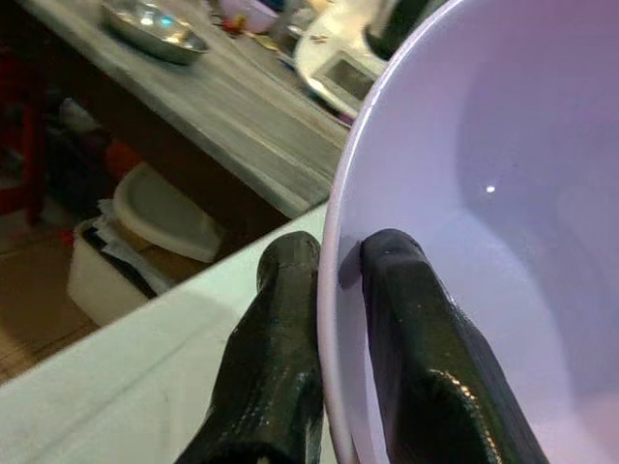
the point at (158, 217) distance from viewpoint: 87.8 cm
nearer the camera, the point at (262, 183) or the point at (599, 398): the point at (599, 398)
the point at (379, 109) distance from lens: 7.6 cm
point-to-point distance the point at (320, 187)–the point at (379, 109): 34.4 cm
